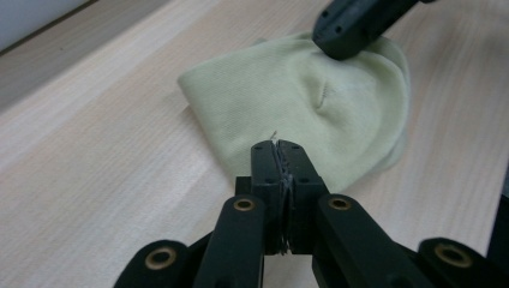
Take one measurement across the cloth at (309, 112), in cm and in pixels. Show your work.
Actual size ≈ 9.2 cm
Endpoints: (189, 105), (406, 118)
Apparent size = √((406 - 189)² + (118 - 105)²) = 217 px
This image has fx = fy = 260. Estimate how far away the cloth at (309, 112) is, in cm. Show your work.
Depth = focal length × actual size / apparent size = 260 × 9.2 / 217 = 11.0 cm
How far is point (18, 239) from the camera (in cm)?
9.9
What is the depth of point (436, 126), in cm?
14.3
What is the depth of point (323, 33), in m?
0.12
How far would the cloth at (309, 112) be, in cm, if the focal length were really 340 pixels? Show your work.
Depth = focal length × actual size / apparent size = 340 × 9.2 / 217 = 14.4 cm
